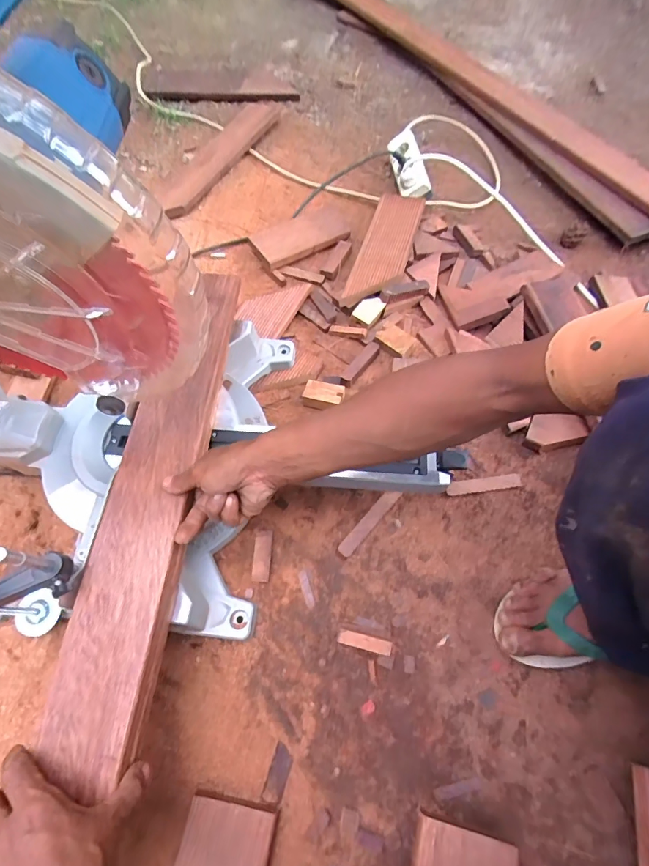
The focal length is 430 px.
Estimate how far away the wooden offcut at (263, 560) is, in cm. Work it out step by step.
Endpoints: (264, 530), (259, 583)
Physical size: about 6.9 cm
Apparent size = sqrt((264 - 259)^2 + (583 - 530)^2) = 53 px
Distance = focal length * physical size / apparent size = 430 * 6.9 / 53 = 56.0 cm
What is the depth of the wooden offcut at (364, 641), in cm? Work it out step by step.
Endpoints: (338, 635), (392, 650)
Physical size: about 6.8 cm
Apparent size = sqrt((392 - 338)^2 + (650 - 635)^2) = 56 px
Distance = focal length * physical size / apparent size = 430 * 6.8 / 56 = 52.2 cm
